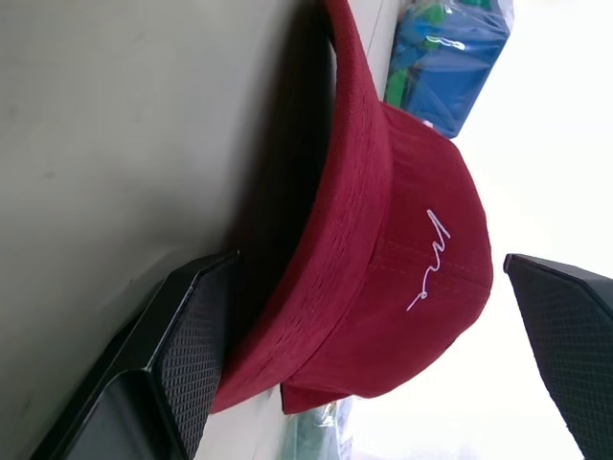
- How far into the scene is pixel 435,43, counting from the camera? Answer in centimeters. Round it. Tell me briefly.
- Seen from the camera, pixel 435,43 lies at a depth of 39 cm.
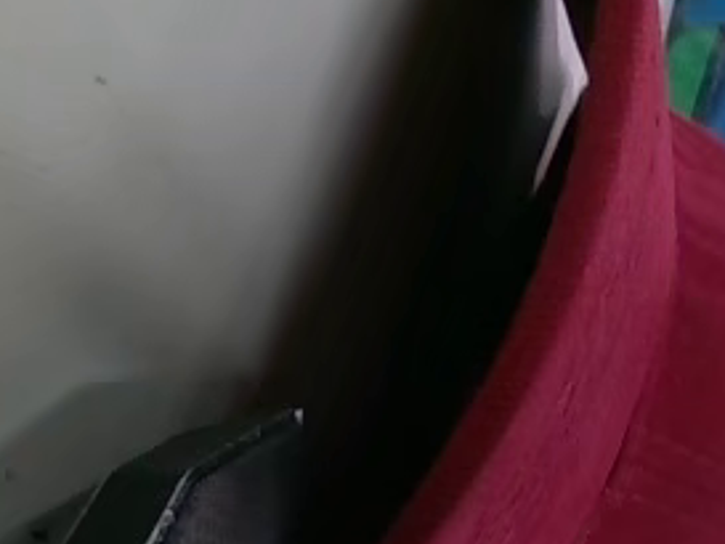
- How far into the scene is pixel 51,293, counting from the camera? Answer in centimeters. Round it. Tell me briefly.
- Seen from the camera, pixel 51,293 lies at a depth of 8 cm.
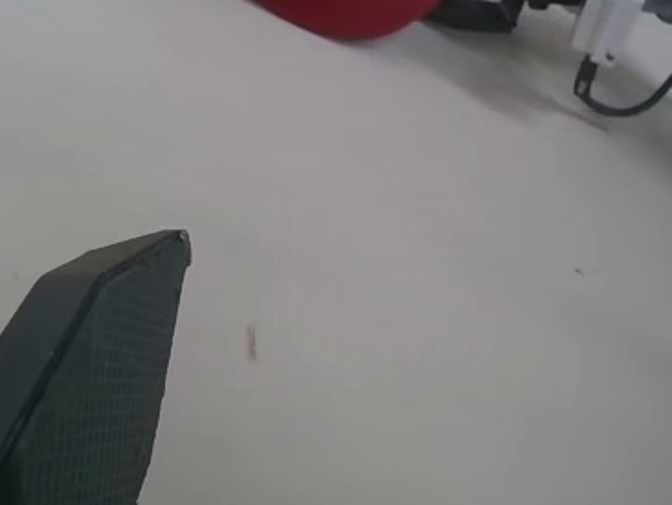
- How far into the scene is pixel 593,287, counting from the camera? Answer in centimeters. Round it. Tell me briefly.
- Seen from the camera, pixel 593,287 lies at a depth of 33 cm.
